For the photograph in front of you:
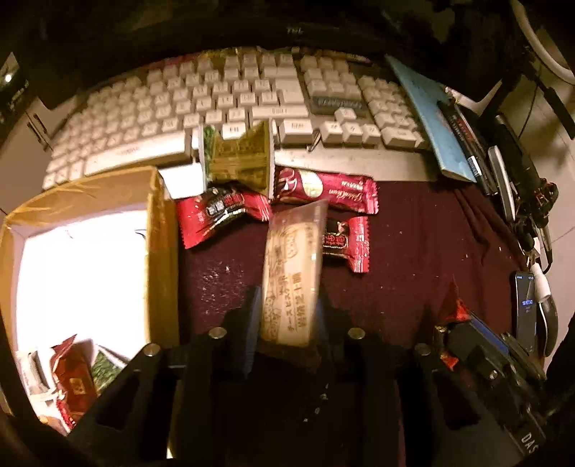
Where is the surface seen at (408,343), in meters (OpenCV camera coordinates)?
(0.084, 0.072, 0.121)

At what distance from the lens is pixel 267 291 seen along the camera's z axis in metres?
0.116

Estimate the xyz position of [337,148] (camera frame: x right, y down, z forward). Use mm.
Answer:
(44, -75, 172)

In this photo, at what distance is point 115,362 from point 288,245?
0.140 metres

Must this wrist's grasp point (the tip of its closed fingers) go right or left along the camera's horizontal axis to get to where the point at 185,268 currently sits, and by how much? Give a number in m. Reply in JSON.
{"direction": "left", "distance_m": 0.063}

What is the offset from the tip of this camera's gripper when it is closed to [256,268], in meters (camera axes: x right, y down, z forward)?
(-0.018, -0.016, 0.004)

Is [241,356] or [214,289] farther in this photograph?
[214,289]

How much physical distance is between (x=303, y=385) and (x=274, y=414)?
1.02 inches

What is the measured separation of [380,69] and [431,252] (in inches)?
8.93

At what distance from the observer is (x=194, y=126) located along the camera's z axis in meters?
0.146

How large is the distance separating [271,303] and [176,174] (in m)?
0.120

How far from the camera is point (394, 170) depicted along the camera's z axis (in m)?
0.177

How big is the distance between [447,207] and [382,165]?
79 millimetres

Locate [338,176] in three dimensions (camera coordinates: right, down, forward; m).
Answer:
(0.039, -0.044, 0.154)

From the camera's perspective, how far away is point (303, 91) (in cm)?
17.6

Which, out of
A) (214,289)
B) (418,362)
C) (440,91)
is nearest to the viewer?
(418,362)

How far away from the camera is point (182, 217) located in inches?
5.25

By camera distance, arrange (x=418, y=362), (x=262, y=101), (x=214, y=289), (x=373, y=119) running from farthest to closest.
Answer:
(x=373, y=119) > (x=262, y=101) > (x=214, y=289) > (x=418, y=362)

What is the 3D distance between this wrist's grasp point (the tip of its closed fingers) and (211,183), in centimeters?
8.6

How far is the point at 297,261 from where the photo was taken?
0.361ft

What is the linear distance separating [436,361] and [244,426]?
11.0cm

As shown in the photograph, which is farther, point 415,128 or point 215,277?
point 415,128

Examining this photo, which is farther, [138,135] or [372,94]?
[372,94]

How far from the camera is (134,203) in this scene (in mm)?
134

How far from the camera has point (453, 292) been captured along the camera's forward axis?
9.5cm

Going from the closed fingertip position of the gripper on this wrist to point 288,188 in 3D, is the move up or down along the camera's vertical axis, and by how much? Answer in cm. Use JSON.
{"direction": "up", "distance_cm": 6.9}

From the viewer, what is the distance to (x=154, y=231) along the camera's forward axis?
99 millimetres
